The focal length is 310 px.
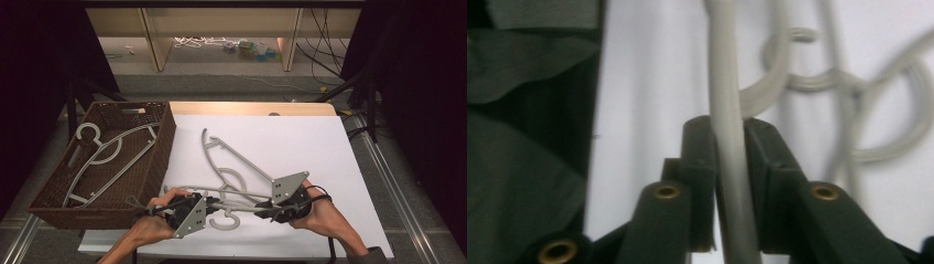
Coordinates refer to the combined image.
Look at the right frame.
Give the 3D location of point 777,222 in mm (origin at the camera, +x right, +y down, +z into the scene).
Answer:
(19, 22, 76)

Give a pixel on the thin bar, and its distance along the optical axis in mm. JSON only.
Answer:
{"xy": [720, 56], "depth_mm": 107}

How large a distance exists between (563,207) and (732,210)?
0.214m

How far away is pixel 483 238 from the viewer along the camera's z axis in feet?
0.790

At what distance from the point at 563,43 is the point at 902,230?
1.161 feet

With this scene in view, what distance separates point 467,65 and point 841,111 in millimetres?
354

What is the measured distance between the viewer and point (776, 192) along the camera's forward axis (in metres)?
0.074

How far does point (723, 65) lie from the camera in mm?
106

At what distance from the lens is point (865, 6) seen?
11.27 inches

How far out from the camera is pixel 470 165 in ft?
0.854

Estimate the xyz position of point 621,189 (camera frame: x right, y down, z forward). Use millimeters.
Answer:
(-51, 37, 202)

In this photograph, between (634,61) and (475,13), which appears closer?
(634,61)

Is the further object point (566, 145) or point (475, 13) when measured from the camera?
point (475, 13)

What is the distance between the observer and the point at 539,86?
0.311 m

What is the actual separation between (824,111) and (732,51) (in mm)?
152

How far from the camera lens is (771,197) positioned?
7.5 centimetres

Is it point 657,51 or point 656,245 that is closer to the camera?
point 656,245

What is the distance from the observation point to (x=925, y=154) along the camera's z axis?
8.86 inches
